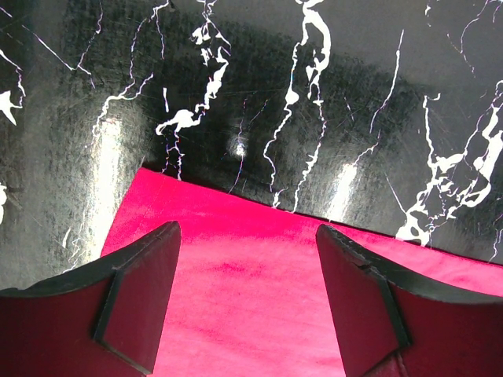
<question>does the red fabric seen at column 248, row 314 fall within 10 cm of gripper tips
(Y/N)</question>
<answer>Y.</answer>
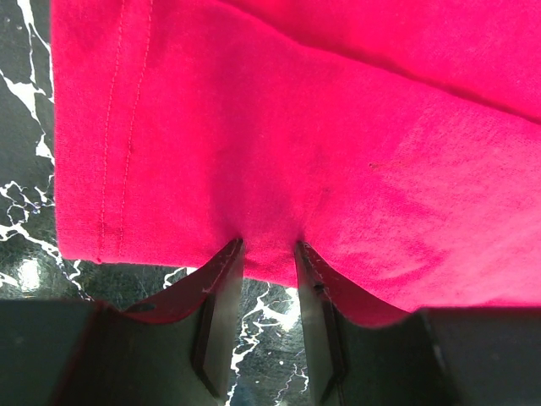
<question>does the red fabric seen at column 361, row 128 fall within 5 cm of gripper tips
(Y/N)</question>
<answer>N.</answer>
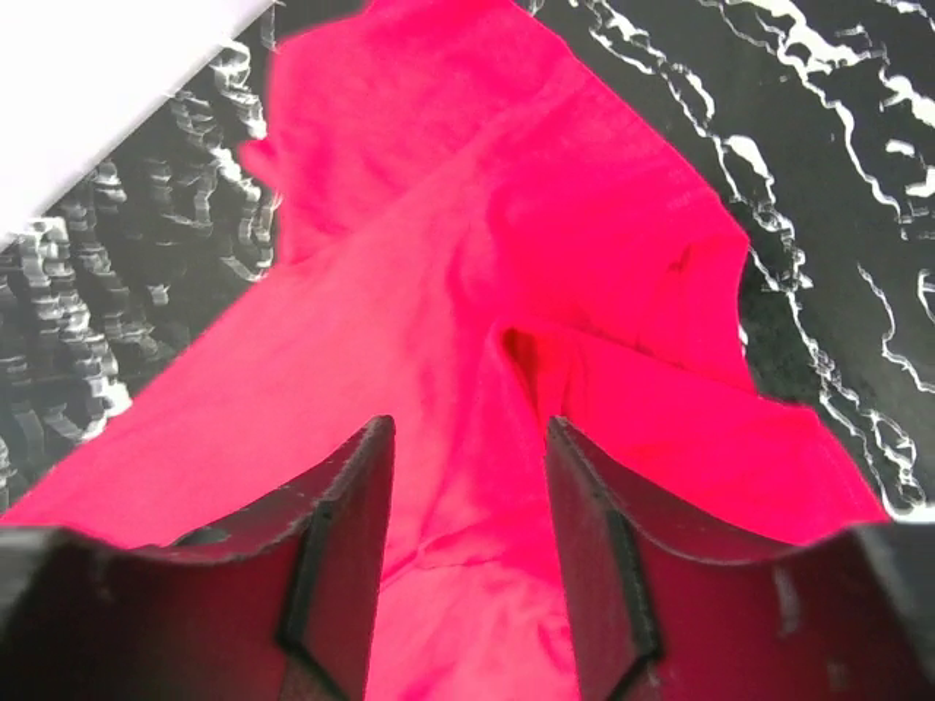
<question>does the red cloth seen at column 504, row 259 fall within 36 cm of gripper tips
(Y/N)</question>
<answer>Y.</answer>
